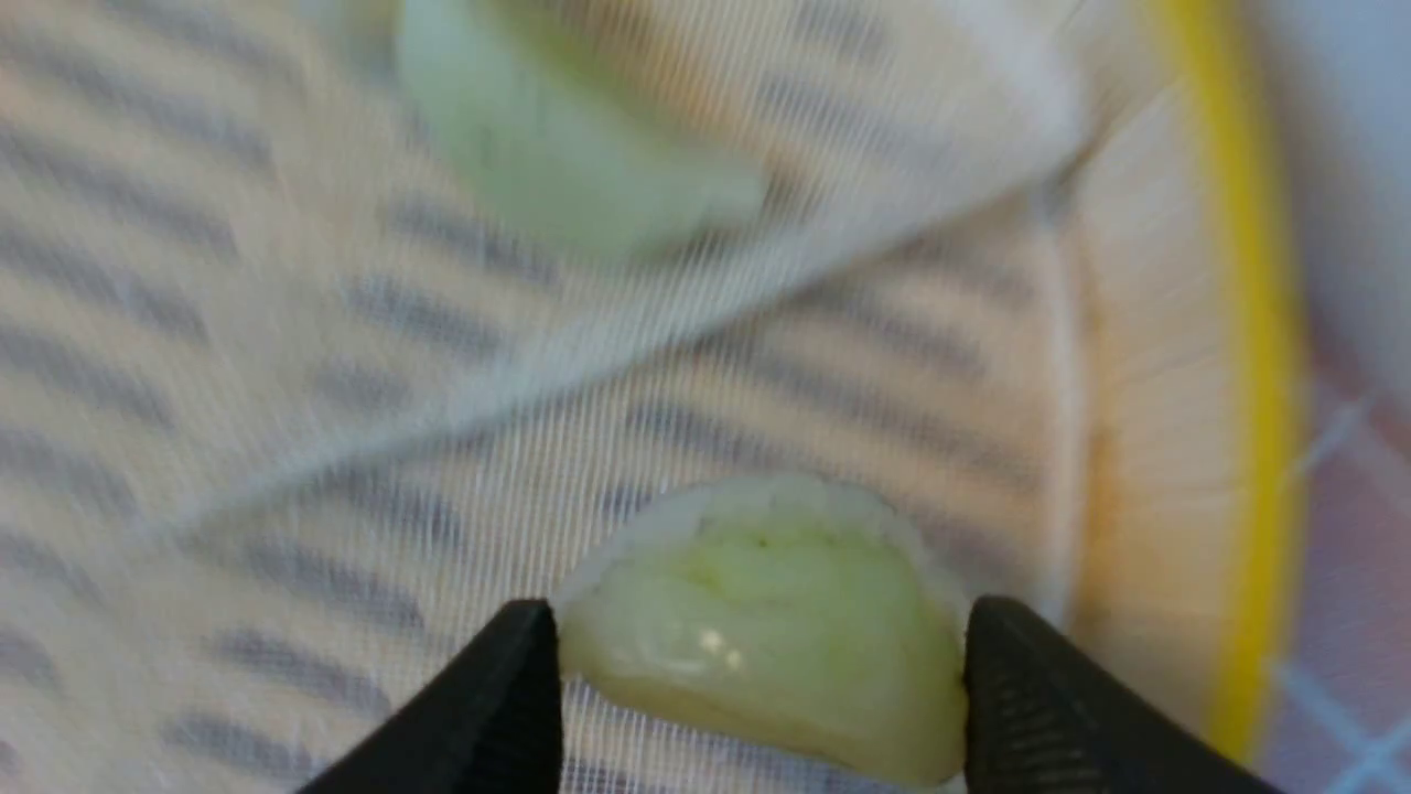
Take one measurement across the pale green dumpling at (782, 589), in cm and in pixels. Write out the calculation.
Actual size: about 3.4 cm
Edge pixels: (740, 739), (814, 478)
Size in pixels = sqrt((814 - 740)^2 + (739 - 478)^2) = 271 px
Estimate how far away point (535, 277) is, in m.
0.172
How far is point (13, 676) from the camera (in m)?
0.163
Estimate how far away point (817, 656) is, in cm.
10.5
